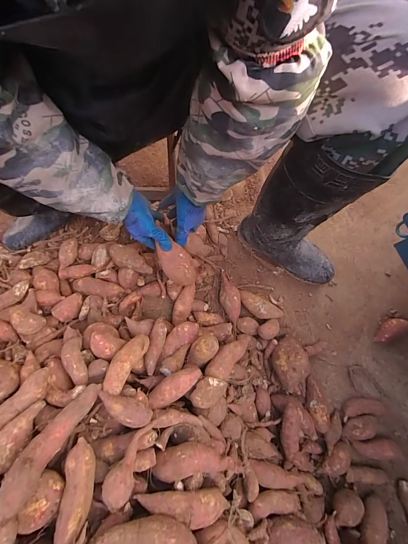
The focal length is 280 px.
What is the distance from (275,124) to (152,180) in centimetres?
51.1

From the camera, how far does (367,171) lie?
371 millimetres

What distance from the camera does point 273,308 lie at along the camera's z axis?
66.2cm

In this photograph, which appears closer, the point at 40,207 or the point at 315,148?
the point at 315,148

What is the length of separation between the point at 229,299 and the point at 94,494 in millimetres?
416

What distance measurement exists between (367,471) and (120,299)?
2.154ft

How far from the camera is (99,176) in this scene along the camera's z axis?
1.441ft

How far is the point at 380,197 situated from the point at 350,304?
1.065 ft

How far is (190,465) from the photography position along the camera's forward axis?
0.400 metres

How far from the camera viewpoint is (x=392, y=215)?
2.539ft

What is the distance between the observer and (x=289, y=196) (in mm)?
479

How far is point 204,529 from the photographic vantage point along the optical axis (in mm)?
375

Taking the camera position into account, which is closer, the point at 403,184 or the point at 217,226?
the point at 217,226

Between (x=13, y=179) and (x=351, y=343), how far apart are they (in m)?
0.750

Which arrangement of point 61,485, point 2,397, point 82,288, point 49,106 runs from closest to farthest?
point 49,106, point 61,485, point 2,397, point 82,288

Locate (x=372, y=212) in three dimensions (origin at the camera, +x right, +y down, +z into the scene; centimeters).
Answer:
(46.2, -16.3, 77.6)

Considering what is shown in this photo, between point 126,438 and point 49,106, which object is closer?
point 49,106

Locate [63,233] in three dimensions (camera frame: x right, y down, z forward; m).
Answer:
(-0.344, -0.094, 0.690)

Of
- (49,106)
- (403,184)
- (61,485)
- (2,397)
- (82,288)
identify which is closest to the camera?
(49,106)

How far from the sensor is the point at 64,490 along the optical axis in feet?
1.228

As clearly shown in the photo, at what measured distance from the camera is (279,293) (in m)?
0.709

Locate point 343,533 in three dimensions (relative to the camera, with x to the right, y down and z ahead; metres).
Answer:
(0.276, 0.517, 0.556)

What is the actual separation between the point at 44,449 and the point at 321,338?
0.596 m
